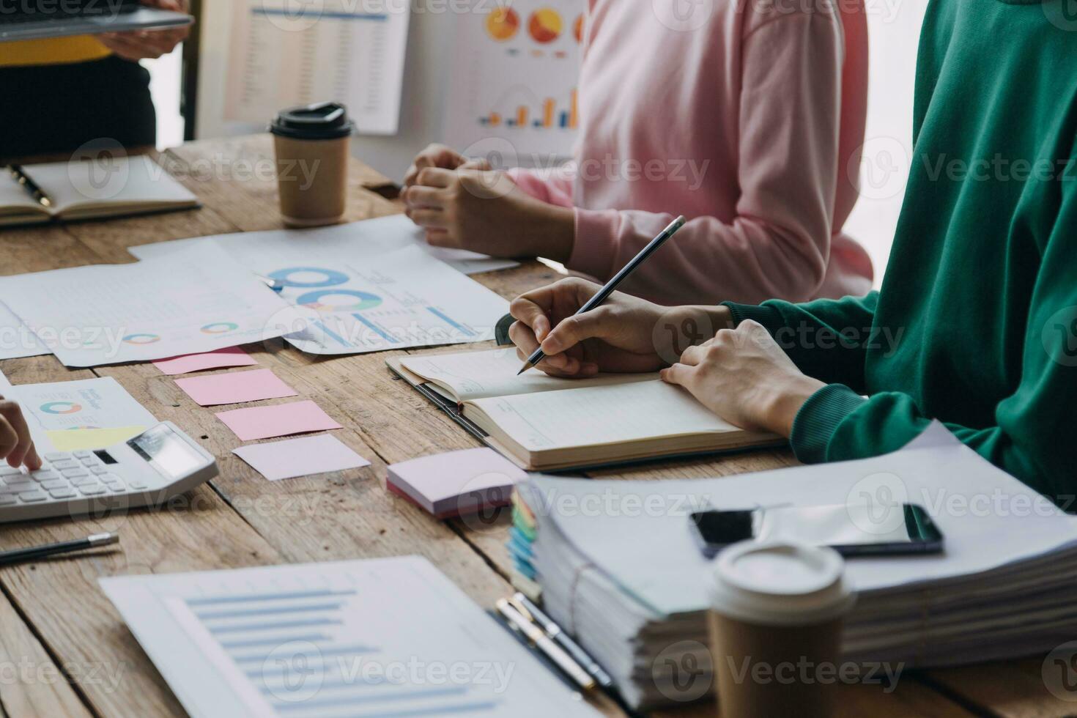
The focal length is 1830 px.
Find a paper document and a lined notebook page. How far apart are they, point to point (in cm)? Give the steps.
Paper document: pixel (341, 240), depth ≈ 148.2 cm
Lined notebook page: pixel (601, 415), depth ≈ 112.6 cm
Offset across the image ≈ 23.7 cm
Depth offset = 148.2 - 112.6 = 35.6 cm
Distance = √(offset across the image² + depth offset²) = √(23.7² + 35.6²) = 42.8 cm
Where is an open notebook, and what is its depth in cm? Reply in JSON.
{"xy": [570, 413], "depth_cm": 112.8}
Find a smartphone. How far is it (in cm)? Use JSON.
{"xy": [825, 527], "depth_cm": 93.1}
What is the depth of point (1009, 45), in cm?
111.0
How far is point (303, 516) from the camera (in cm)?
102.8
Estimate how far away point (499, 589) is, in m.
0.967
